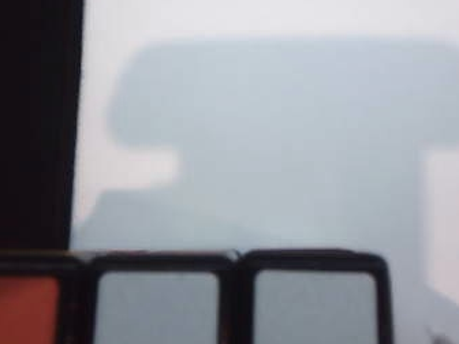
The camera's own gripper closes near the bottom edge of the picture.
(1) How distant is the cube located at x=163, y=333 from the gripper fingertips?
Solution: The cube located at x=163, y=333 lies roughly 1.9 cm from the fingertips.
